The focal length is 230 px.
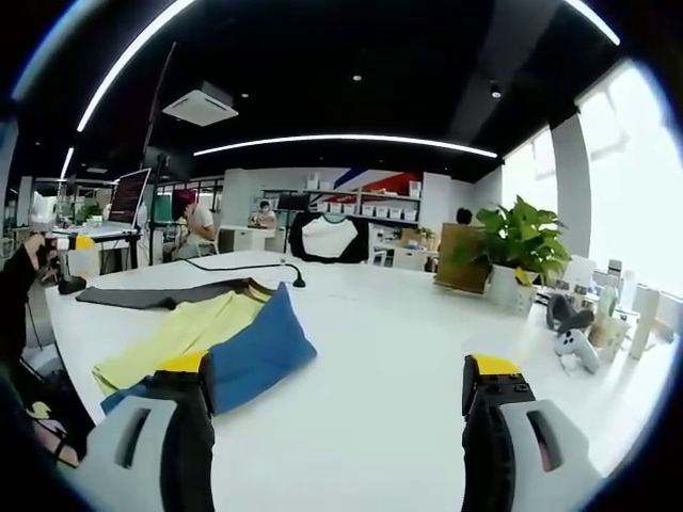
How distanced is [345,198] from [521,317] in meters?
5.20

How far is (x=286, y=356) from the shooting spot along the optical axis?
264mm

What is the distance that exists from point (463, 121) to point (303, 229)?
3075mm

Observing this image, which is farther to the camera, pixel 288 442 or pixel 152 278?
pixel 152 278

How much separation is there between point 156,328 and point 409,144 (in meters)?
4.86

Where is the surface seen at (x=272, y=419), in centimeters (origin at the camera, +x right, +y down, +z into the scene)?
(-6.4, 15.8, 16.6)

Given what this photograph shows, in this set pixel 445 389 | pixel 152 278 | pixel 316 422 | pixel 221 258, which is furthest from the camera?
pixel 221 258

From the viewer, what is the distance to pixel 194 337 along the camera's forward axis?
10.61 inches

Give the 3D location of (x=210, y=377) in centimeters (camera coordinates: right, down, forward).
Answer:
(-6.6, 6.2, 8.8)

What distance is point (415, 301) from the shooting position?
1.975 ft

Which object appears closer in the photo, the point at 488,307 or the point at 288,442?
the point at 288,442

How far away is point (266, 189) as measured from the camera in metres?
5.75

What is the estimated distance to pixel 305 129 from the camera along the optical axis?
12.539 ft

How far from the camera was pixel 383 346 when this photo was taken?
34.4 centimetres

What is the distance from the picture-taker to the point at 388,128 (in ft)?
11.42

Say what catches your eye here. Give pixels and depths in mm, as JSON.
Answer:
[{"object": "garment", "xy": [213, 336], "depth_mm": 289}, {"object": "potted plant", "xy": [518, 240], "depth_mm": 509}]

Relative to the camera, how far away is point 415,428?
0.541 ft

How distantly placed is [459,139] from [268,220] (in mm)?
4070
